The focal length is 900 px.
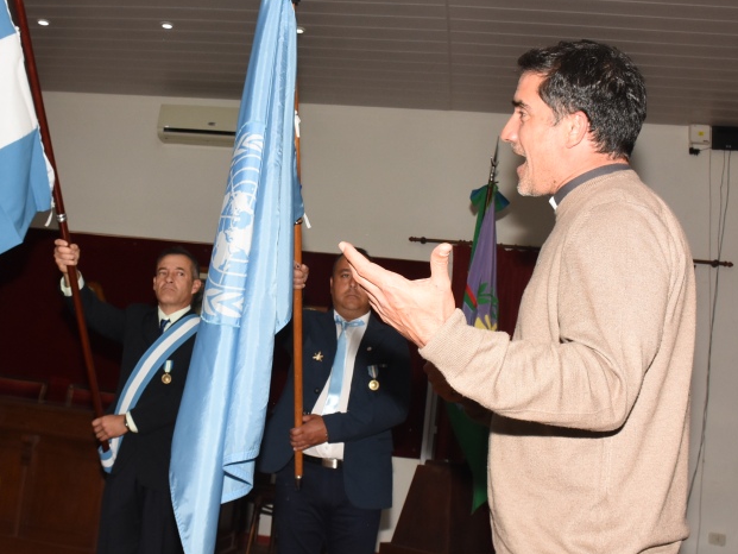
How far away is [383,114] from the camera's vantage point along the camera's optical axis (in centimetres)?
669

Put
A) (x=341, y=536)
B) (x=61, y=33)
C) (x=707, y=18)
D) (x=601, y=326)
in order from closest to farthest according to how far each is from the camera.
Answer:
1. (x=601, y=326)
2. (x=341, y=536)
3. (x=707, y=18)
4. (x=61, y=33)

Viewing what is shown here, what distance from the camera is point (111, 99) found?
6982mm

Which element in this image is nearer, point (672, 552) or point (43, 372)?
point (672, 552)

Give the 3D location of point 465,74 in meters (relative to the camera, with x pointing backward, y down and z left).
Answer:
(-5.82, -1.31, -0.62)

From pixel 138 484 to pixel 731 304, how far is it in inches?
181

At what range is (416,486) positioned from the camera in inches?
183

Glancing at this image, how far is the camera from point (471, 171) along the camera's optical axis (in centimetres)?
654

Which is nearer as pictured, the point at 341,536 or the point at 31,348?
the point at 341,536

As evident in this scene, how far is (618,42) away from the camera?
511 cm

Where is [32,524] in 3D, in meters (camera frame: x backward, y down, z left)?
(-4.55, 1.28, 1.74)

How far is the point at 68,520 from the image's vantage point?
4518mm

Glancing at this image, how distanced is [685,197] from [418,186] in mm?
1842

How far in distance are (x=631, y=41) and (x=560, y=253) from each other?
405 cm

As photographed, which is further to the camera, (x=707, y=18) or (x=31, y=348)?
(x=31, y=348)

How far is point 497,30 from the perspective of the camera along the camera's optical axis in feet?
16.7

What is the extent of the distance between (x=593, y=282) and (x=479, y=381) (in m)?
0.23

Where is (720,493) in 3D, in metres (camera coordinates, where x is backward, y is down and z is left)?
(-6.22, 1.44, -2.33)

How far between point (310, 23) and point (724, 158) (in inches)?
124

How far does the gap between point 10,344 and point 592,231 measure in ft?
20.3

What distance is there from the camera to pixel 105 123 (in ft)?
22.8

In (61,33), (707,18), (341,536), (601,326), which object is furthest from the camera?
(61,33)

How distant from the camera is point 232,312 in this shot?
7.50 feet
